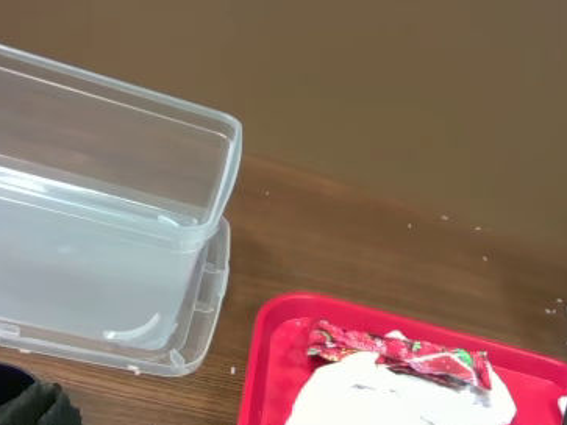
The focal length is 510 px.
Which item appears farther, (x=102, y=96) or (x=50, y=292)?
(x=102, y=96)

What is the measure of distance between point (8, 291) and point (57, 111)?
6.67 inches

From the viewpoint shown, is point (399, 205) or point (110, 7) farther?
point (399, 205)

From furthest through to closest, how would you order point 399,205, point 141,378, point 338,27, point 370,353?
1. point 399,205
2. point 338,27
3. point 370,353
4. point 141,378

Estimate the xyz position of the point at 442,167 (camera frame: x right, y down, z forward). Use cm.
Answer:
(19.9, -5.5, 62.2)

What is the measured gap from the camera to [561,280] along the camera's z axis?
580 mm

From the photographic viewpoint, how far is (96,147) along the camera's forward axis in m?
0.430

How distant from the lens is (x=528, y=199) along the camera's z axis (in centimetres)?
63.7

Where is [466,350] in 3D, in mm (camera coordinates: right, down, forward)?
(138, 104, 370)

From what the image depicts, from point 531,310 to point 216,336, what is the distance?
340 millimetres

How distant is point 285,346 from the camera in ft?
1.156

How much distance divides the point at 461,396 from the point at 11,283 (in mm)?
293

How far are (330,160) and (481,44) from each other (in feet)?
0.703

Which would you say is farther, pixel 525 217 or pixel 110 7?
pixel 525 217

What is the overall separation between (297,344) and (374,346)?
5.9 cm

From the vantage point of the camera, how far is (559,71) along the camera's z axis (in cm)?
55.7

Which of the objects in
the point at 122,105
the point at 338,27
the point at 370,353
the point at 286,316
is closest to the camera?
the point at 370,353

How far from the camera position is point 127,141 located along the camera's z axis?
425 mm

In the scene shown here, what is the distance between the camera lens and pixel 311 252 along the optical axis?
1.556ft

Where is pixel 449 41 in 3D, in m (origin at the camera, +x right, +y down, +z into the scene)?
(0.181, -0.187, 0.548)

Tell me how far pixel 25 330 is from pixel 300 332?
0.176 meters

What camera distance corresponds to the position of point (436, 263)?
528 mm

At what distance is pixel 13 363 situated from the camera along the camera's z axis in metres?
0.285
